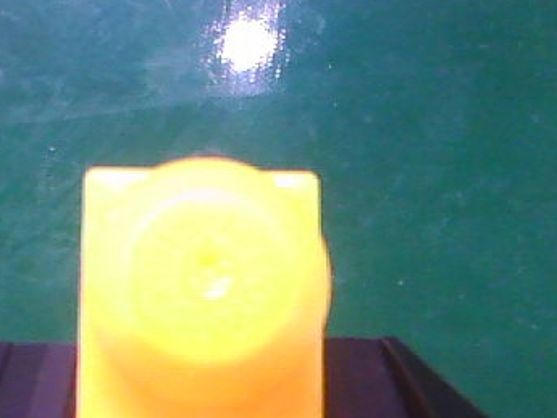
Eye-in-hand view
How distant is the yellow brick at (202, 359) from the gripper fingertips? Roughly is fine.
39 mm

